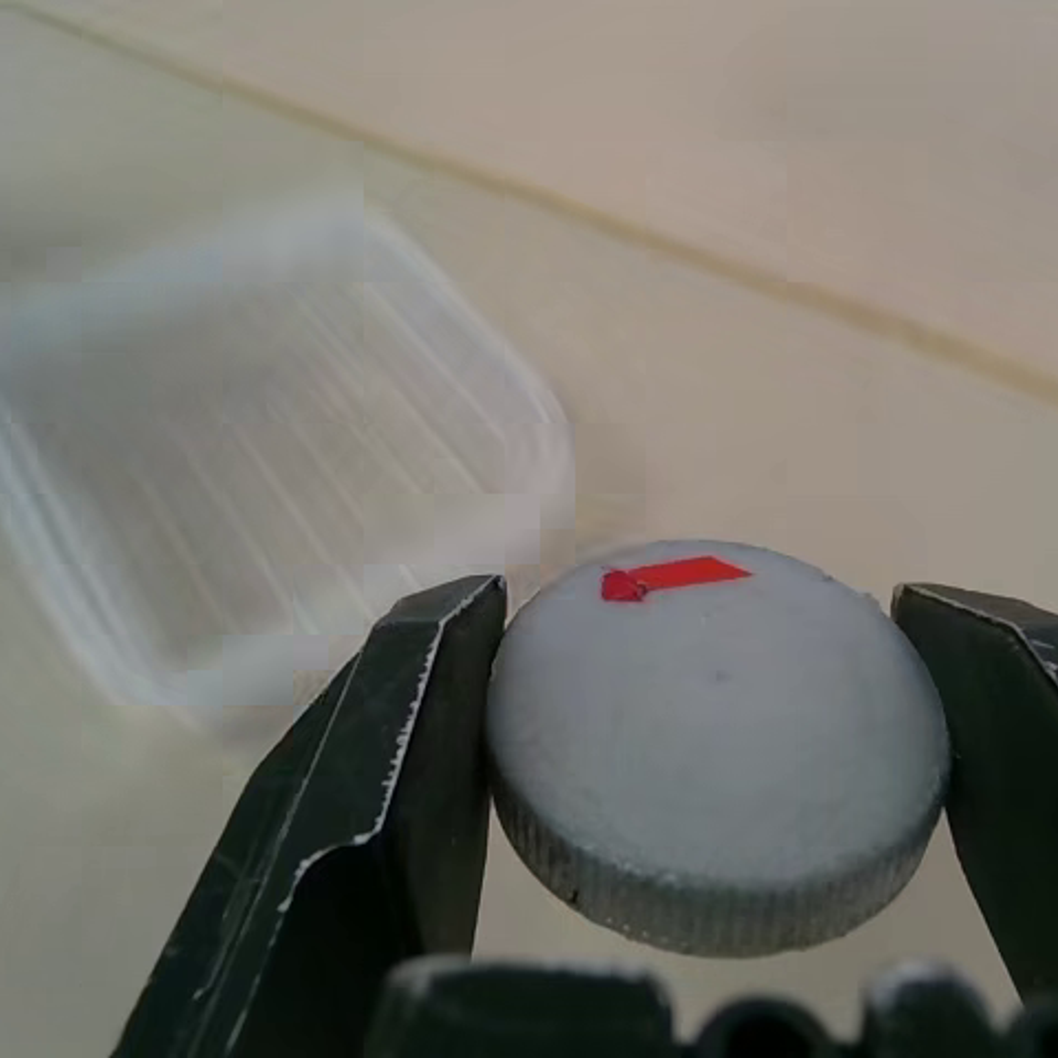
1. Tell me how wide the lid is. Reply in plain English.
Roughly 1.7 inches.
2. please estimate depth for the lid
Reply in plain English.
3.1 inches from the camera.
